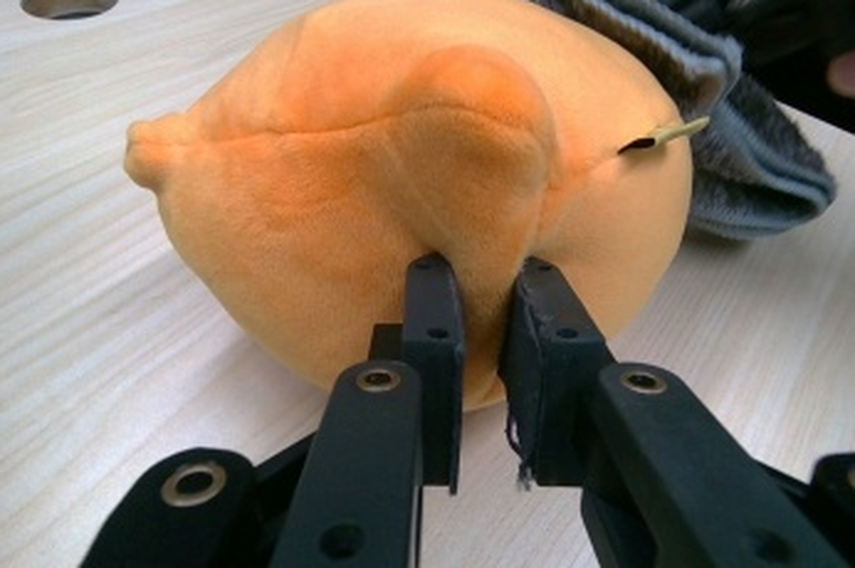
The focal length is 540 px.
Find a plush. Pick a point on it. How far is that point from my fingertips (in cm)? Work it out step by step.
Where the fingertips would meet: at (478, 307), depth ≈ 11.4 cm
Plush: at (416, 129), depth ≈ 8.9 cm
Forward = object depth - fingertip depth = 8.9 - 11.4 = -2.5 cm
Right of the fingertips ≈ -1.2 cm
Down from the fingertips ≈ -3.1 cm
Total distance = sqrt(forward^2 + right^2 + down^2) = sqrt((-2.5)^2 + (-1.2)^2 + (-3.1)^2) = 4.2 cm
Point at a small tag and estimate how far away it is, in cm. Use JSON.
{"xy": [663, 134], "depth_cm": 10.6}
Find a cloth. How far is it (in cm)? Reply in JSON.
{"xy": [764, 186], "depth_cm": 18.1}
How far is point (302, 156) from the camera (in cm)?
9.8
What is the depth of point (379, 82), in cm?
9.4
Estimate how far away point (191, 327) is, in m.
0.18
